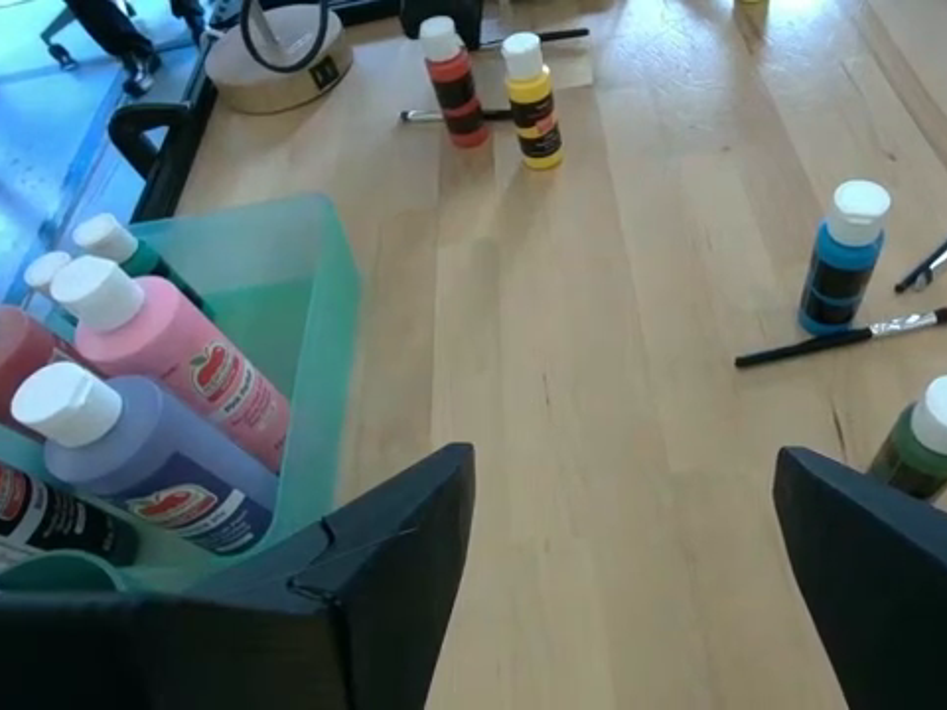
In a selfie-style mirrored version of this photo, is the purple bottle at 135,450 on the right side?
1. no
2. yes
2
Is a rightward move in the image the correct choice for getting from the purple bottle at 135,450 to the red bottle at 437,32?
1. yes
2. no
1
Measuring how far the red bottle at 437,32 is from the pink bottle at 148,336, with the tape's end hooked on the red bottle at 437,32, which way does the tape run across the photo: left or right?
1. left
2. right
1
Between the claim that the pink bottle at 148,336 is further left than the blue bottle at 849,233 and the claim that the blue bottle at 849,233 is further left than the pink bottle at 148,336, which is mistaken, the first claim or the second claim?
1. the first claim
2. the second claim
2
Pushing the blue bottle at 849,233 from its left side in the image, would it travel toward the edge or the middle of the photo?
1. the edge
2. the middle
1
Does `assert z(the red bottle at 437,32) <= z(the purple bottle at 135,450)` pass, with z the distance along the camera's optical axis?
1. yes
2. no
2
